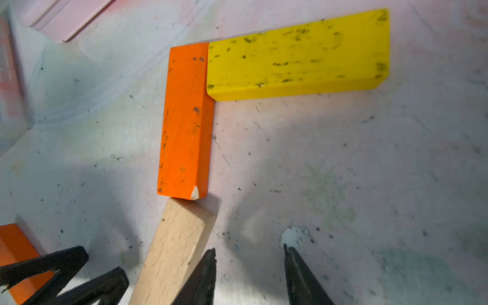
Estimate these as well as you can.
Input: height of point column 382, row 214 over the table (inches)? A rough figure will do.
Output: Approx. 0 inches.
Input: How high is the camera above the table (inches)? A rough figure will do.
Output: Approx. 4 inches.
